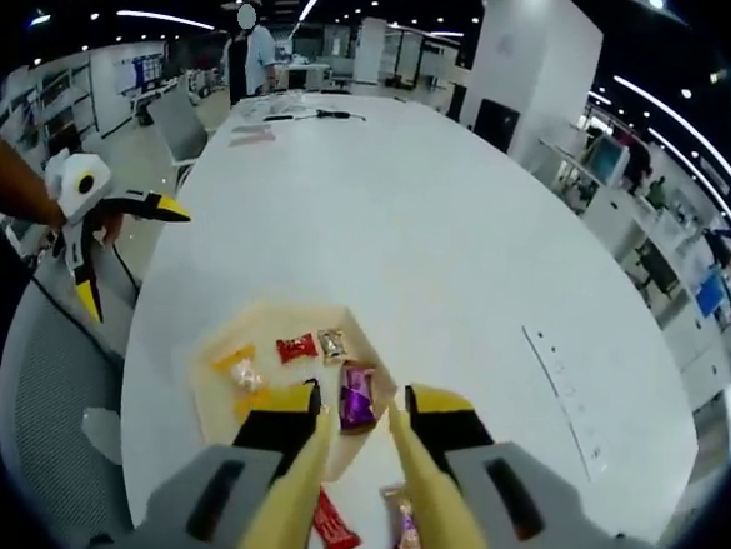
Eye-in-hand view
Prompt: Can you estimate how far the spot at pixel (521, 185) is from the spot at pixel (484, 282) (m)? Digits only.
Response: 0.565

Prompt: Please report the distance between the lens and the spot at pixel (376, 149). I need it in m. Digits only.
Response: 0.718

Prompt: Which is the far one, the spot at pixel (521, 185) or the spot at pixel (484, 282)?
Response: spot at pixel (521, 185)

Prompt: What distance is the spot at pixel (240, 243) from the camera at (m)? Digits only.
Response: 0.390

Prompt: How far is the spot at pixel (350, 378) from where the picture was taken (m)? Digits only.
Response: 0.247

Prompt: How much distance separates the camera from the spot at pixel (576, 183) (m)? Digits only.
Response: 2.469

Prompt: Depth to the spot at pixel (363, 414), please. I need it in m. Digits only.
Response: 0.224

